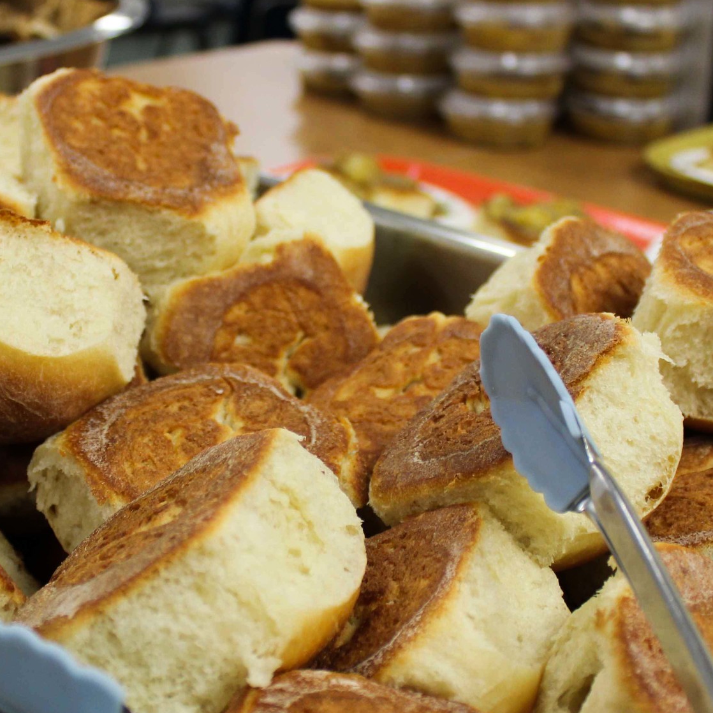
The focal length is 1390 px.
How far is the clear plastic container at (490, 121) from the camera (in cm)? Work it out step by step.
Opposite edges: (438, 108), (553, 123)
Real size ≈ 8.4 cm
Size in the image = √((553 − 438)² + (123 − 108)²) = 116 px
Distance from the camera = focal length × real size / size in the image = 1390 × 8.4 / 116 = 100.7 cm
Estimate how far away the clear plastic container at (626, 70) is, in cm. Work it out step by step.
Opposite edges: (570, 68), (681, 76)
Real size ≈ 8.1 cm
Size in the image = √((681 − 570)² + (76 − 68)²) = 111 px
Distance from the camera = focal length × real size / size in the image = 1390 × 8.1 / 111 = 101.4 cm
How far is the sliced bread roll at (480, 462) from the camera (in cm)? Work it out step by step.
Opposite edges: (378, 458), (680, 458)
Real size ≈ 9.0 cm
Size in the image = 680 − 378 = 302 px
Distance from the camera = focal length × real size / size in the image = 1390 × 9.0 / 302 = 41.4 cm
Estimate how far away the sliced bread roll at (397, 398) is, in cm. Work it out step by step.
Opposite edges: (483, 327), (357, 487)
Real size ≈ 7.9 cm
Size in the image = √((483 − 357)² + (487 − 327)²) = 204 px
Distance from the camera = focal length × real size / size in the image = 1390 × 7.9 / 204 = 53.8 cm
